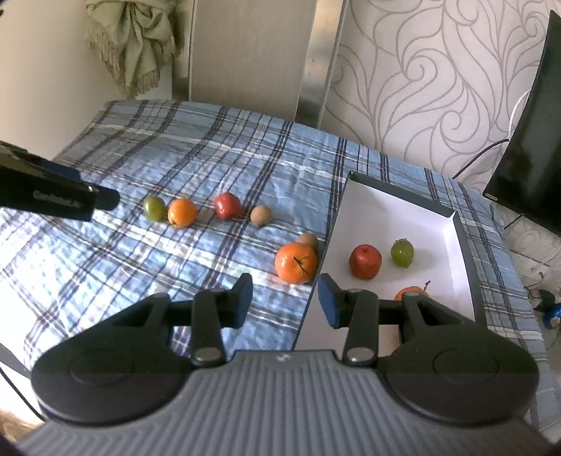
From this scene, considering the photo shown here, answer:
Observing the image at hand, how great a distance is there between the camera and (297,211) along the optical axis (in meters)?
0.324

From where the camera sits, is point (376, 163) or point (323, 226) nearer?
point (323, 226)

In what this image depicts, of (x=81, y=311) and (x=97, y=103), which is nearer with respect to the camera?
(x=81, y=311)

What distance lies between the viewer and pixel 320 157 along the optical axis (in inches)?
17.48

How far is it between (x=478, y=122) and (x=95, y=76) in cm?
94.3

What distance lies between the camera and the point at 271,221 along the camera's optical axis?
0.998 ft

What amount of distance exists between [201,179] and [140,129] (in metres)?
0.228

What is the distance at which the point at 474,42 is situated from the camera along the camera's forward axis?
0.370 meters

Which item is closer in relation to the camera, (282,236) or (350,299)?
(350,299)

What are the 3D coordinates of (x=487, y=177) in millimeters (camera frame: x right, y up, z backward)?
(558, 106, -553)

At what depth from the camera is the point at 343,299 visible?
0.095 meters

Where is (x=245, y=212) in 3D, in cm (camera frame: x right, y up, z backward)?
(-4.6, 0.4, -30.8)

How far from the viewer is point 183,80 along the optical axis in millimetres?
564

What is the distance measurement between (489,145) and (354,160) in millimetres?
368

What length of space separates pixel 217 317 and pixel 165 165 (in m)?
0.345

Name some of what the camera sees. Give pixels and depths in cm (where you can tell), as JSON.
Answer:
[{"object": "orange fruit", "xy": [400, 294]}, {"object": "green fruit", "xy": [402, 253], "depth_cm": 26.3}, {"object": "red apple", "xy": [364, 262], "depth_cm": 23.8}, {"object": "dark-rimmed white tray", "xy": [400, 189], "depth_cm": 33.7}, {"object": "black monitor", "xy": [533, 147]}]

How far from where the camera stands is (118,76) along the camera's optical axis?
443mm

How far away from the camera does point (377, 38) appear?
450mm
